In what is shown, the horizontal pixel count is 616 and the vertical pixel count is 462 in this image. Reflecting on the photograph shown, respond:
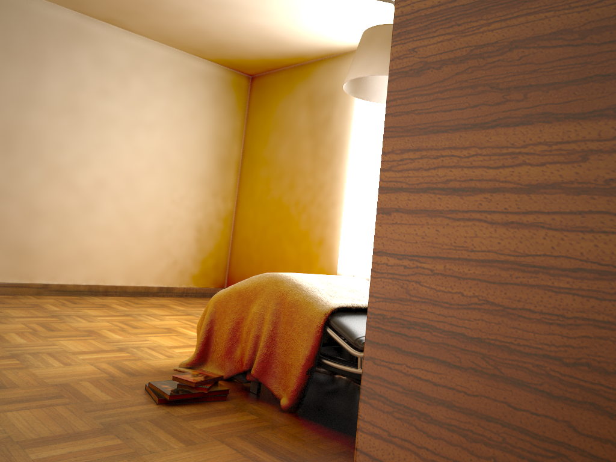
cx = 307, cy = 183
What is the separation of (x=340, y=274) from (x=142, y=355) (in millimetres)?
2101

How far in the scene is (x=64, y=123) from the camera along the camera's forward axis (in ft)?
15.1

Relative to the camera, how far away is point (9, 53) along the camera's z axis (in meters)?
4.32

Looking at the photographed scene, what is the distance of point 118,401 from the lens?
196 cm

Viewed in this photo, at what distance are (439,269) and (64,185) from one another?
489cm

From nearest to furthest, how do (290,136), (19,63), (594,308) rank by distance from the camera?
(594,308) < (19,63) < (290,136)

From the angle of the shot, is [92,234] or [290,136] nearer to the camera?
[92,234]

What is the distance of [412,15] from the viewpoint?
0.25 m

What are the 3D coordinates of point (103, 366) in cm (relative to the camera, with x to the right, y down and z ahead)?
(-94, 84, 243)

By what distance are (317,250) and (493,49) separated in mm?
4662

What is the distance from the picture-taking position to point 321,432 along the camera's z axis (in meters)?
1.86

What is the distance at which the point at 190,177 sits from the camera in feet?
17.9

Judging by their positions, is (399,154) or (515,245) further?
(399,154)

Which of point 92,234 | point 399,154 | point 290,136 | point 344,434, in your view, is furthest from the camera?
point 290,136

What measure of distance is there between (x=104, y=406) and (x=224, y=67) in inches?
173

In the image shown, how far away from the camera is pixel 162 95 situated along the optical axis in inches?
207

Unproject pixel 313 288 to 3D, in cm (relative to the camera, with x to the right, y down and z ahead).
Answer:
(2, 44, 222)

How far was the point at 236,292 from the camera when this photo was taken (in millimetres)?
2450

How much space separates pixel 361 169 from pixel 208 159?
1.88 metres

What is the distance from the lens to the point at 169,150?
5.30 meters

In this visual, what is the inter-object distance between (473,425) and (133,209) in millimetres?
5137

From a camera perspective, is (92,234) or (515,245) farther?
(92,234)

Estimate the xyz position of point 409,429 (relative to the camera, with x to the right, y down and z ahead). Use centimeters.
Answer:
(4, 10, 22)
